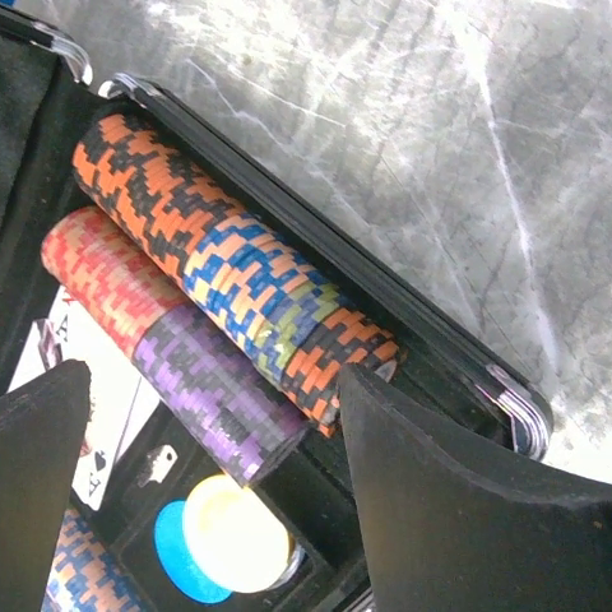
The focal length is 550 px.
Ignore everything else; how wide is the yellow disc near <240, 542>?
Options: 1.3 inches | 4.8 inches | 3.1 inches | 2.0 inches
2.0 inches
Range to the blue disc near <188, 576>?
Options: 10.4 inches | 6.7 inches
10.4 inches
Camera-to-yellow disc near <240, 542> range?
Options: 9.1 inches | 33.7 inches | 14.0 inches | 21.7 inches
9.1 inches
